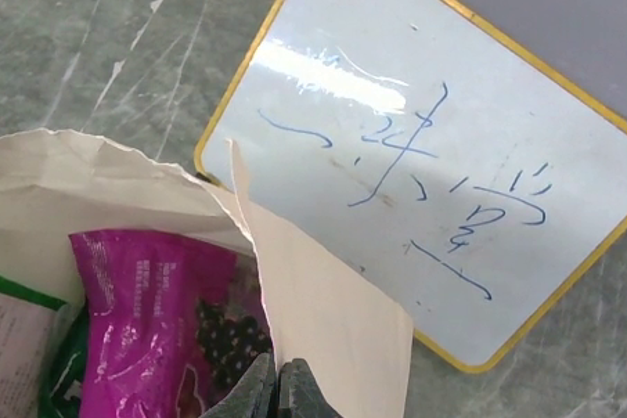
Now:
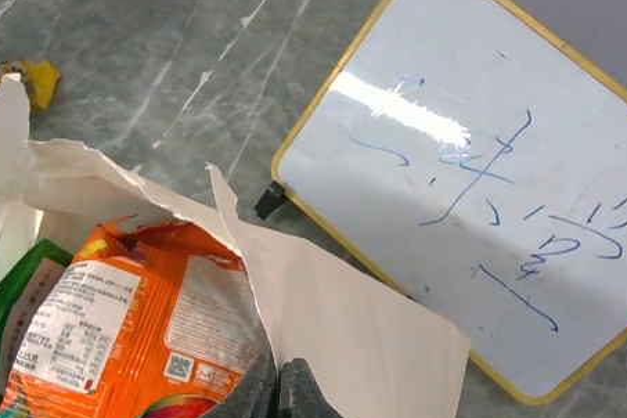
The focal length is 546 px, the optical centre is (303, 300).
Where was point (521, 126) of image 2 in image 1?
[438, 99]
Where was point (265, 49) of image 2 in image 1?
[177, 34]
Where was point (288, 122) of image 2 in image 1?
[209, 109]
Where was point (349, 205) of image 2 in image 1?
[277, 191]
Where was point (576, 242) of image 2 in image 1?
[501, 211]
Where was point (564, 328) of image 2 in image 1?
[497, 296]
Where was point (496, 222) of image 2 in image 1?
[423, 197]
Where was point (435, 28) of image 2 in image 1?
[345, 4]
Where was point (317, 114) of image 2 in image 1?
[235, 100]
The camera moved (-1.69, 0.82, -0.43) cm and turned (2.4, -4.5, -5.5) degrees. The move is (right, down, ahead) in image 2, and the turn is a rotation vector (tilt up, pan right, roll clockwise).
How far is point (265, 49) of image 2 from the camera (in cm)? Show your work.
Match in image 1: (177, 34)
Lens distortion: small
Corrected for the turn = (177, 34) rotated by (-2.4, 4.5, 5.5) degrees = (247, 57)
Shift in x = 247 - 265 = -18 px
Pixels from centre = 247 - 303 = -56 px
Depth = (focal length · move right - pixels from centre · move ahead) / shift = (546 · (-1.69) - (-56) · (-0.43)) / (-18) = (-922.74 - 24.08) / (-18) = -946.82 / (-18) = 52.6 cm
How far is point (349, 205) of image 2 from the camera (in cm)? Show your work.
Match in image 1: (277, 191)
Lens distortion: small
Corrected for the turn = (277, 191) rotated by (-2.4, 4.5, 5.5) degrees = (329, 215)
Shift in x = 329 - 349 = -20 px
Pixels from centre = 329 - 303 = 26 px
Depth = (focal length · move right - pixels from centre · move ahead) / shift = (546 · (-1.69) - 26 · (-0.43)) / (-20) = (-922.74 - (-11.18)) / (-20) = -911.56 / (-20) = 45.6 cm
